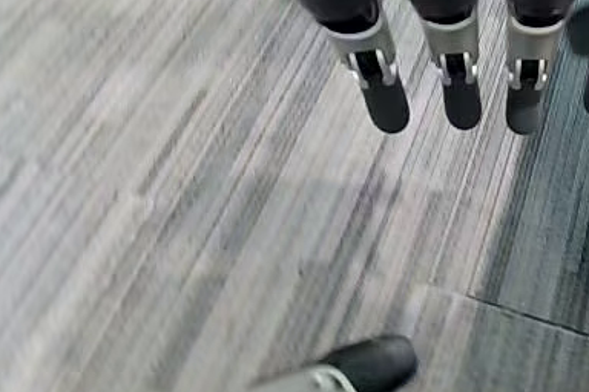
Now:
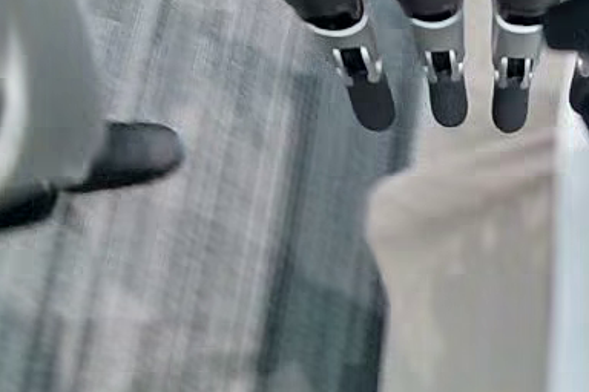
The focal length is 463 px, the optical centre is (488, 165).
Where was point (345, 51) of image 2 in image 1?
on the gripper
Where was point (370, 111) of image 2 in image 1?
on the gripper
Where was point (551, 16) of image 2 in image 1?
on the gripper
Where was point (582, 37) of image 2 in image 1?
on the gripper
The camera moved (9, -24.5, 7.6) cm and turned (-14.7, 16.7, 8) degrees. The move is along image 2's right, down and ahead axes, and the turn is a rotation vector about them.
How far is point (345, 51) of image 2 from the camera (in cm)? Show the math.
Same point in image 1: it moves with the camera, so can't triangulate
Estimated depth ≈ 14.2 cm
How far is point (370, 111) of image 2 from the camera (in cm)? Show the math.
Same point in image 1: it moves with the camera, so can't triangulate
Estimated depth ≈ 17.4 cm
